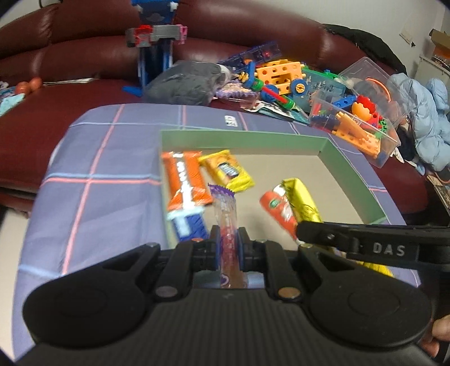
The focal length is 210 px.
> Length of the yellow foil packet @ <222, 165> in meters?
Roughly 0.084 m
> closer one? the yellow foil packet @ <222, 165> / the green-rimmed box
The yellow foil packet
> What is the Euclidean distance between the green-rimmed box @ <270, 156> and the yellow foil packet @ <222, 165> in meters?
Roughly 0.136 m
